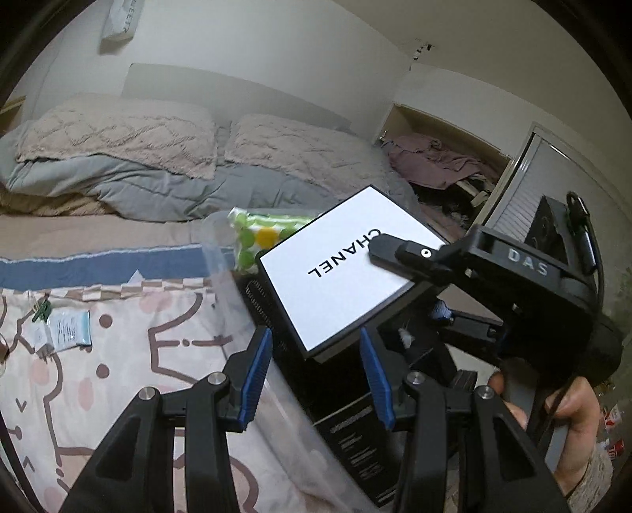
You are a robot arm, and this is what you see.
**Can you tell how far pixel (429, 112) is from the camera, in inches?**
~39.6 in

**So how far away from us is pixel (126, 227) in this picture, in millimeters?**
~460 mm

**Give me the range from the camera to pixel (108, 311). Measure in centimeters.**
~27.9 cm

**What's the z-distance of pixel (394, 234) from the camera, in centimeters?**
~15.8 cm

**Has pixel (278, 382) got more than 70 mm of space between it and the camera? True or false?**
True

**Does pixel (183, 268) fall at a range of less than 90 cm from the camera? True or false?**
True

